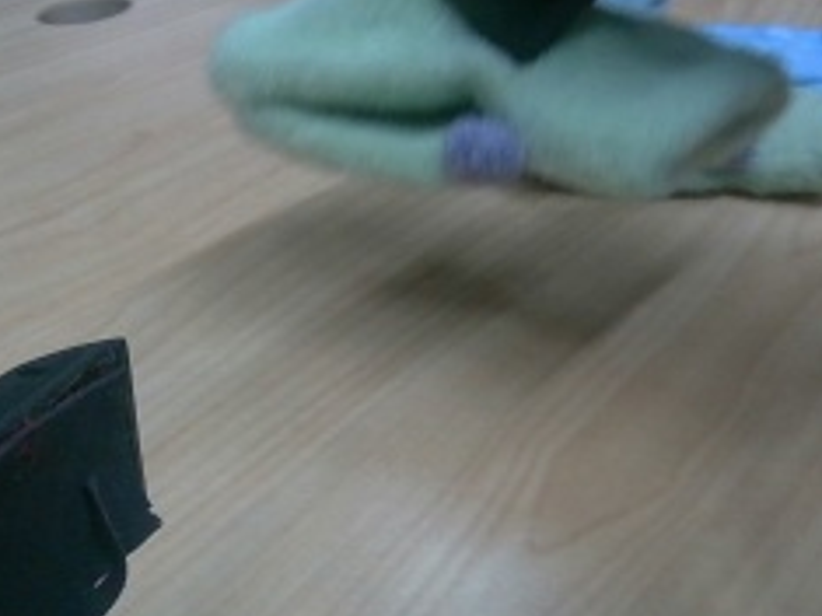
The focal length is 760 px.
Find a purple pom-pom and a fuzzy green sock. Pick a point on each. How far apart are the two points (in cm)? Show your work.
Purple pom-pom: pixel (480, 145), depth ≈ 14.8 cm
Fuzzy green sock: pixel (645, 113), depth ≈ 14.3 cm
Gap in the image plane ≈ 3.1 cm
Depth gap = 14.8 − 14.3 = 0.5 cm
Total distance = √(gap in the image plane² + depth gap²) = √(3.1² + 0.5²) = 3.1 cm
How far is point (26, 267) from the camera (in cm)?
22.5
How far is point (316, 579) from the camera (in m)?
0.142
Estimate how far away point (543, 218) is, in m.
0.235
